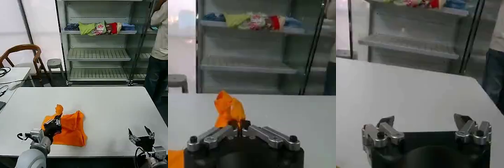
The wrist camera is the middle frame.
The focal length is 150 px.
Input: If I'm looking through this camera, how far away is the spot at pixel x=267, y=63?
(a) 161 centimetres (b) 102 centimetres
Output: (a)
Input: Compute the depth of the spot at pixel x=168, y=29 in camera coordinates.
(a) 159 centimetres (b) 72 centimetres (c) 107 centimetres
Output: (a)
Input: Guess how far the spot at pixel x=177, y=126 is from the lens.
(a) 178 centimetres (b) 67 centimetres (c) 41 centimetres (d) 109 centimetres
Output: (c)
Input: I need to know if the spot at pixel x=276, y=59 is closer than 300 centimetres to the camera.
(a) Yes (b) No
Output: (a)
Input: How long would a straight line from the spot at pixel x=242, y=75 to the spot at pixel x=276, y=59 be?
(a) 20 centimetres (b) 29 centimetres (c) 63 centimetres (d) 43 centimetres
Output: (d)
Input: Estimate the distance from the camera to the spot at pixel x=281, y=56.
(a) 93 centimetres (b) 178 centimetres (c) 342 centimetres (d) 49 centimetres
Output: (b)
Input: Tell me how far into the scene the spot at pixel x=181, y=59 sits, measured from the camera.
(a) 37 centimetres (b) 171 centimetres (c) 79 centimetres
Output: (b)
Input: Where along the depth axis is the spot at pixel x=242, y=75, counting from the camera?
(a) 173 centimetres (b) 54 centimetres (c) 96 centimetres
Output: (a)
